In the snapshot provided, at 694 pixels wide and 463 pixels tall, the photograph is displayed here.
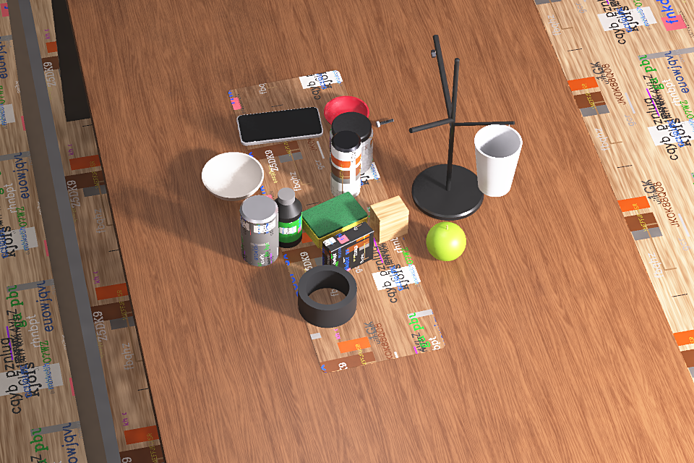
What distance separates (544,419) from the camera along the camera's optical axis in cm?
361.8

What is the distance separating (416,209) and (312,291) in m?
0.270

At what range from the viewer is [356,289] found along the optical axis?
3734 millimetres

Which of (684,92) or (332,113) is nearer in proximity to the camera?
(332,113)

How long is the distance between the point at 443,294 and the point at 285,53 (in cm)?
66.0

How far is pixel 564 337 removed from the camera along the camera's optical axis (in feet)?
12.247

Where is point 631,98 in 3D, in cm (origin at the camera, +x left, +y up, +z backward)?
(-66.0, 30.8, -505.9)

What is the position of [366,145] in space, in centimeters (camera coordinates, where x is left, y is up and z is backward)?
(-3.4, 15.5, -391.7)

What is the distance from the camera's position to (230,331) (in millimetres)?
3733

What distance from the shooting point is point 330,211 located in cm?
386.9

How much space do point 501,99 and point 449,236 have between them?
418mm

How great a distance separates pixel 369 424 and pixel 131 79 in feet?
3.004

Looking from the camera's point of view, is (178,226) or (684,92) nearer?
(178,226)

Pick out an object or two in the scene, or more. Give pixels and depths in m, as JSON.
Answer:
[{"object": "box", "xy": [349, 247], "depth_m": 3.777}, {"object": "bowl", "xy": [233, 176], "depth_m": 3.965}]

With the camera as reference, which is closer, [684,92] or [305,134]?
[305,134]

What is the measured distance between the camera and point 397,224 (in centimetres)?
385.0

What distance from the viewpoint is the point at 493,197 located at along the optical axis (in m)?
3.944

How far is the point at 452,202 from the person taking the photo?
3.915 metres
